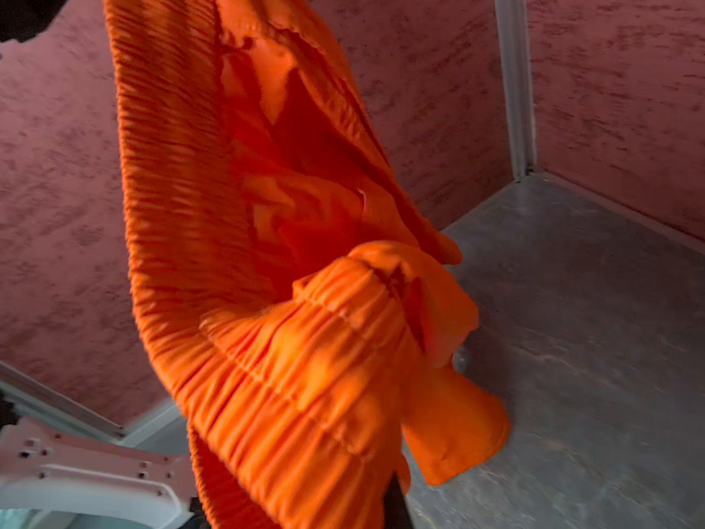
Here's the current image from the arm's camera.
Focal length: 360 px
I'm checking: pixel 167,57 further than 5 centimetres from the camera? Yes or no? yes
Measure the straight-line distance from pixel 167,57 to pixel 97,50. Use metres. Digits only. 0.450
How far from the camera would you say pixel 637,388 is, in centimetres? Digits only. 44.9
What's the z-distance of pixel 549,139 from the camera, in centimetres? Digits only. 72.7
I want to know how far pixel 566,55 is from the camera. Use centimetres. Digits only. 59.0
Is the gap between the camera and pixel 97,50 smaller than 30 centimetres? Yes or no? no
